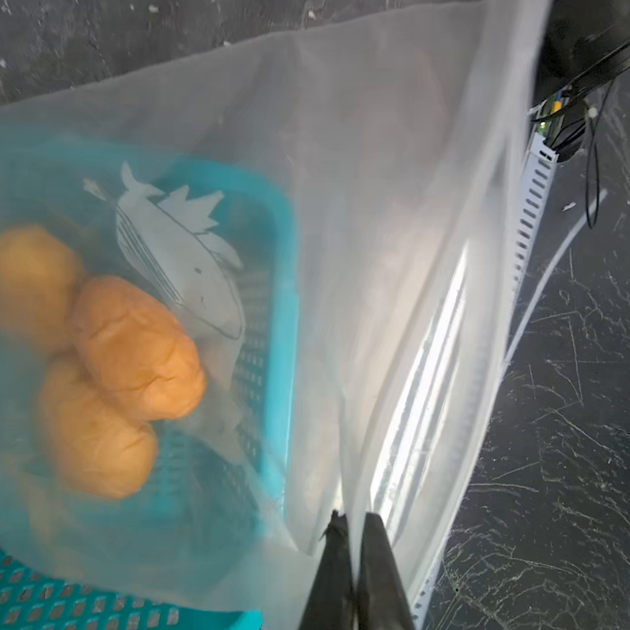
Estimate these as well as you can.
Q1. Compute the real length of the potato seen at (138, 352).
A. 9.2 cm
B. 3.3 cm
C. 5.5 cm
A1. A

